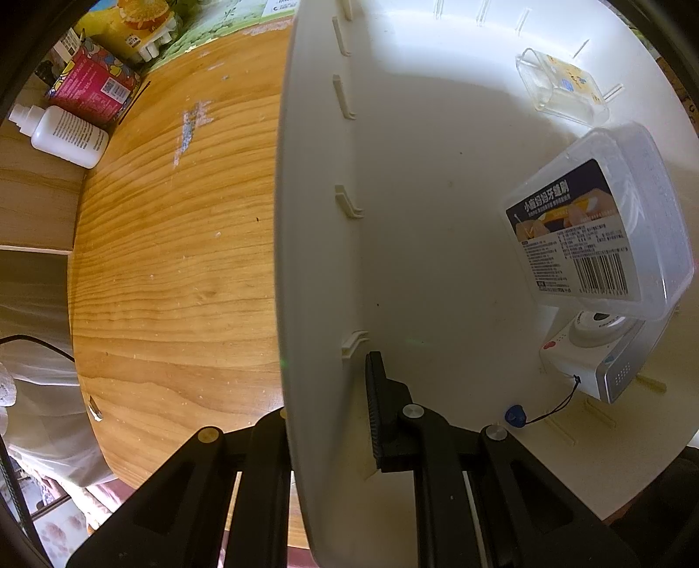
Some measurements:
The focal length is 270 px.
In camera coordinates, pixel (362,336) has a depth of 12.5 centimeters.
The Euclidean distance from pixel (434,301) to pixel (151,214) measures 19.0 centimeters.
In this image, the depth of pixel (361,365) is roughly 12.1 centimeters.
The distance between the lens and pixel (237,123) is 13.7 centimeters.
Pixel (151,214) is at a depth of 14.3 centimeters.
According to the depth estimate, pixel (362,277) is 12.8 centimeters from the camera.
